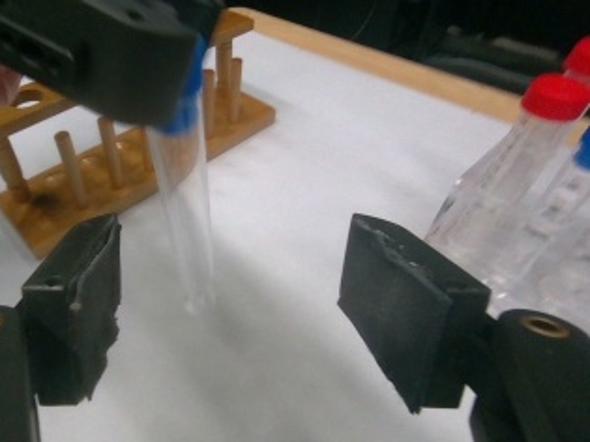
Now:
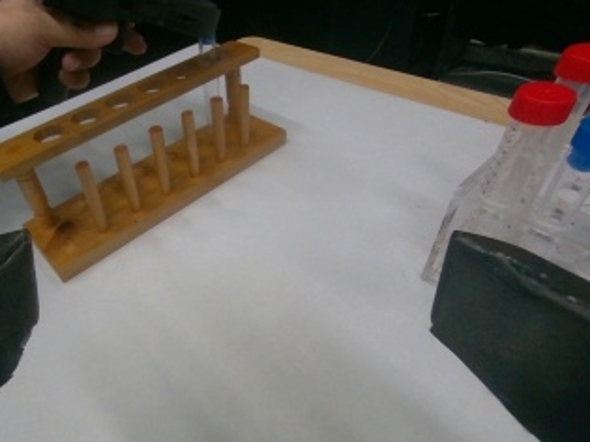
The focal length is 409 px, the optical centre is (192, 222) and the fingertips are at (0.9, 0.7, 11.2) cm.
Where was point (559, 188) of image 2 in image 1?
[558, 185]
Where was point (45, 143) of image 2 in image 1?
[21, 109]
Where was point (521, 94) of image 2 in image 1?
[536, 87]
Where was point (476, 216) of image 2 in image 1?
[472, 209]
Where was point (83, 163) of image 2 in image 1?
[63, 133]
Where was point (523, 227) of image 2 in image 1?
[519, 223]
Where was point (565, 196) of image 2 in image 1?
[564, 194]
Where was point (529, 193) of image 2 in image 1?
[526, 189]
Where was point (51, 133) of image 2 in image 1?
[27, 99]
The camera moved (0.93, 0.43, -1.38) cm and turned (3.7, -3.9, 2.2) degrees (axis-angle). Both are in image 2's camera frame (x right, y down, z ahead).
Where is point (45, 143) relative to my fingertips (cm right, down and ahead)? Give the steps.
In image 1: (21, 109)
Lens distortion: small
With the camera's turn undone = (21, 109) rotated by (-3.7, 3.9, -2.2) degrees = (52, 145)
Shift in x = 52 − 45 = 7 px, too small to triangulate
Depth by eye ≈ 27.3 cm
Right of the camera = (x − centre x) × depth ÷ focal length = (45 − 192) × 27.3 ÷ 409 = -9.8 cm
Down from the camera = (y − centre y) × depth ÷ focal length = (143 − 222) × 27.3 ÷ 409 = -5.3 cm
From the fingertips = (right, down, depth) − fingertips = (-9.8, -5.3, 27.3) − (0.9, 0.7, 11.2) = (-10.7, -6.0, 16.1) cm
If I closed now, would that point be between the fingertips? no
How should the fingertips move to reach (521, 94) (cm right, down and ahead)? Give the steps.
In image 1: (536, 87)
Lens distortion: small
With the camera's turn undone = (536, 87) rotated by (-3.7, 3.9, -2.2) degrees = (573, 94)
Shift in x = 573 − 521 = 52 px
Pixels from centre = 573 − 192 = 381 px
Depth = (focal length × move right − pixels from centre × move ahead) ÷ shift = (409 × 0.93 − 381 × (-1.38)) ÷ 52 = (380.37 − (-525.78)) ÷ 52 = 906.15 ÷ 52 = 17.4 cm
Right of the camera ≈ 14.2 cm
Down from the camera ≈ -5.5 cm
From the fingertips = (right, down, depth) − fingertips = (14.2, -5.5, 17.4) − (0.9, 0.7, 11.2) = (13.3, -6.2, 6.2) cm
If I closed now, would that point be between the fingertips? no
